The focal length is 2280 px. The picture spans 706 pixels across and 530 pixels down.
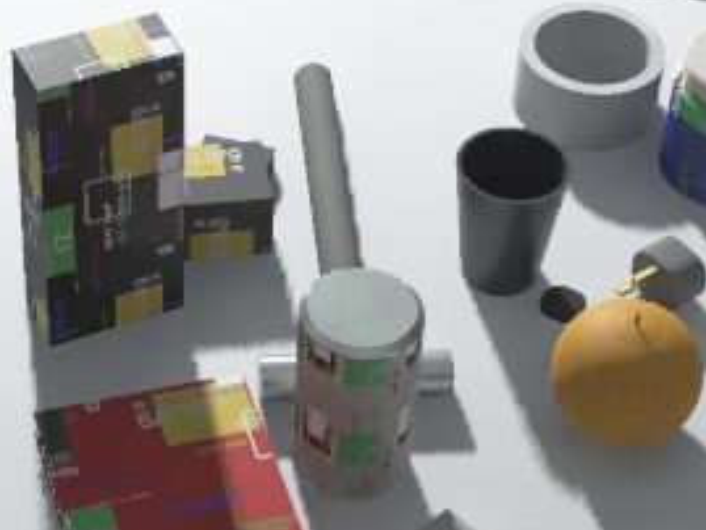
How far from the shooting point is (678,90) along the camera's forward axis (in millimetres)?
1408

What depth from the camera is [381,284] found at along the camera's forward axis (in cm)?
120.4

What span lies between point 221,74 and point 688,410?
421 millimetres

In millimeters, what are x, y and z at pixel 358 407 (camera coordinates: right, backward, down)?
(3, -1197, 75)

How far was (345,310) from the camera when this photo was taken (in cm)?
118.8

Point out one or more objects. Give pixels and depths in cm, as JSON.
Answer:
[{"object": "cup", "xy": [507, 229], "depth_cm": 132.8}, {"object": "box", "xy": [101, 177], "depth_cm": 125.1}, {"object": "can", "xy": [355, 384], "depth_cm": 118.4}]

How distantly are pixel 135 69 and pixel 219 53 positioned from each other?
1.050ft

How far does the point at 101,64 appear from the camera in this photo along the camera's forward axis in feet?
3.962

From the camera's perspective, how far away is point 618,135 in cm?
147.1

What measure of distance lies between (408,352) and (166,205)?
0.620ft

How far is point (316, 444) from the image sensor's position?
4.028 feet

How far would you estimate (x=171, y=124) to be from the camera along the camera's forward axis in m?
1.249

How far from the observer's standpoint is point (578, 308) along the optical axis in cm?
136.7

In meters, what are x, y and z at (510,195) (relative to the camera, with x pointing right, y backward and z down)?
(0.095, -1.384, -0.042)
